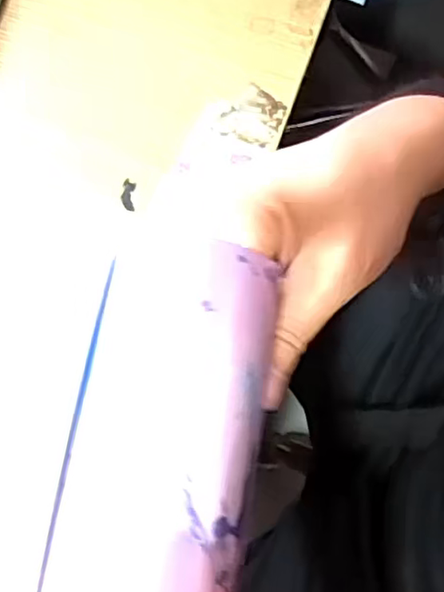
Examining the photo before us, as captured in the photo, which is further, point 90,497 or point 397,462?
point 397,462

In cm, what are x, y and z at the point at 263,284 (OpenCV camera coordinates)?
(1.4, -0.4, 21.5)

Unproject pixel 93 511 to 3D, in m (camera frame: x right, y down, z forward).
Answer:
(-0.091, 0.150, 0.434)

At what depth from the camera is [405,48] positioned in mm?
762

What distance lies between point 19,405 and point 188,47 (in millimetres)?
286

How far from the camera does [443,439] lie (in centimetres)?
46.1

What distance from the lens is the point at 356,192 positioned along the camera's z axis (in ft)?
0.784

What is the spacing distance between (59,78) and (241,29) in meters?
0.137

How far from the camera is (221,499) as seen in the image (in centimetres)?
19.2

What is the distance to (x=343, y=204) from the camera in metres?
0.237

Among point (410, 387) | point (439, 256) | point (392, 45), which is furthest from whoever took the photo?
point (392, 45)

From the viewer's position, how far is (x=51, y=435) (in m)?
0.446

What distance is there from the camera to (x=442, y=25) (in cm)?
74.3

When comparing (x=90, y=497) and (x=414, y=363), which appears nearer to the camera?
(x=90, y=497)

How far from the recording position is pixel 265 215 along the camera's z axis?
0.720 feet

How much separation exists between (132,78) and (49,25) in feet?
0.253

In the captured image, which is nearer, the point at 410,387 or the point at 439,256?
the point at 439,256

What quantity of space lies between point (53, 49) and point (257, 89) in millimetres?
149

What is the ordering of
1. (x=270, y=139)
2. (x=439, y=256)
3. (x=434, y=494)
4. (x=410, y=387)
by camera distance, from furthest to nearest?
(x=410, y=387) > (x=434, y=494) > (x=270, y=139) > (x=439, y=256)

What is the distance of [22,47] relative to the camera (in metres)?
0.417

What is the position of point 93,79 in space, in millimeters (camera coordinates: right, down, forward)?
(-91, -153, 417)

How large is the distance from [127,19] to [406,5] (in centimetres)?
44.2

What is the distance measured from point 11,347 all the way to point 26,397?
0.038 meters
